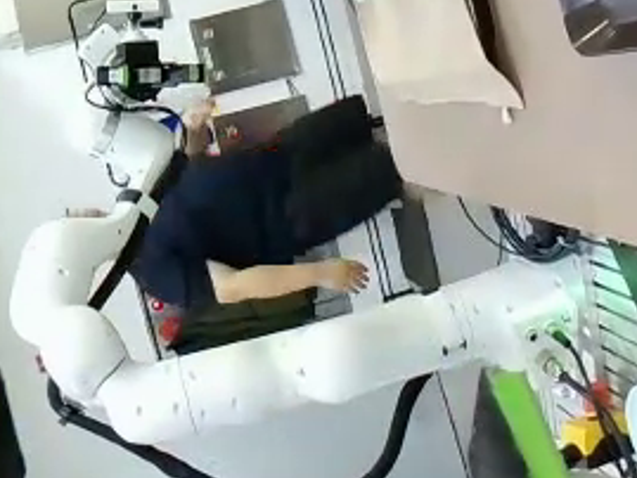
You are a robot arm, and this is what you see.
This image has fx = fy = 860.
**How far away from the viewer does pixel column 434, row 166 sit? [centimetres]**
about 113.3cm

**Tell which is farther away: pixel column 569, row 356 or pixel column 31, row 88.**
pixel column 31, row 88

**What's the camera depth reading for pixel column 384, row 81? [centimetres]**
about 115.4cm

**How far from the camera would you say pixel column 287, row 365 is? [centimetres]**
about 109.3cm

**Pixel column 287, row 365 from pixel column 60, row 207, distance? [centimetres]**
about 375.0cm

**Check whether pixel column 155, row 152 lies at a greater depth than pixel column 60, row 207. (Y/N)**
N

